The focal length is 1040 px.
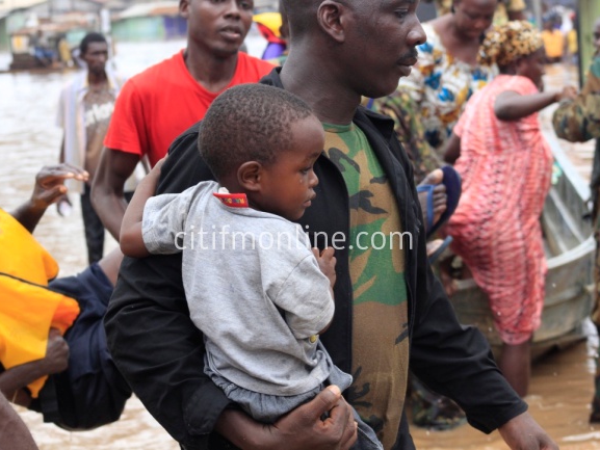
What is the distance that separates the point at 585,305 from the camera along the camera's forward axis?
19.5 feet

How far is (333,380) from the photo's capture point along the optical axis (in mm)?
2159

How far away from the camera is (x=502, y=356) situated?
17.7ft

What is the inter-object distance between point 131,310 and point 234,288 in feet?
0.80

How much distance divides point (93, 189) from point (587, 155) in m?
10.3

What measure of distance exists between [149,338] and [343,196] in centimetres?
53

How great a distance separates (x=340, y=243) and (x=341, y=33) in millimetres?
478

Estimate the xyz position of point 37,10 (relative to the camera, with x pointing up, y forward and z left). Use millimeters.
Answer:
(14730, 70932, 18018)

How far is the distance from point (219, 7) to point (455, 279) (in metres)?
2.31

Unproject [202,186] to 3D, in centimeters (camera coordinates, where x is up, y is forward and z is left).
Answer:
(8, 213, 20)

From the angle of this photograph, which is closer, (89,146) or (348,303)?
(348,303)

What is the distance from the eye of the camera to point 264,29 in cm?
756

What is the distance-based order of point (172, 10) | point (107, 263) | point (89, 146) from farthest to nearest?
point (172, 10), point (89, 146), point (107, 263)

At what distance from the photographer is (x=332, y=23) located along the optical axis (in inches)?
92.1

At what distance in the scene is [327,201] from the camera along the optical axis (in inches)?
89.0

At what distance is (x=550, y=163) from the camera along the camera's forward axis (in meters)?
5.36

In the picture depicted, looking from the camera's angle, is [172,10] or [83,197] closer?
[83,197]

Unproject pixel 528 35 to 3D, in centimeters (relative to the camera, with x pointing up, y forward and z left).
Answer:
(98, 537, -118)

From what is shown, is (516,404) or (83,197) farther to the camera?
(83,197)

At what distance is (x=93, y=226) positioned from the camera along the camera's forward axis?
282 inches

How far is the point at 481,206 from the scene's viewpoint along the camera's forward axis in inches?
204

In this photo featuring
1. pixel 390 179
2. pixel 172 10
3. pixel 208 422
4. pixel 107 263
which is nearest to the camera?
pixel 208 422

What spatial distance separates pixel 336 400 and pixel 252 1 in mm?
2714
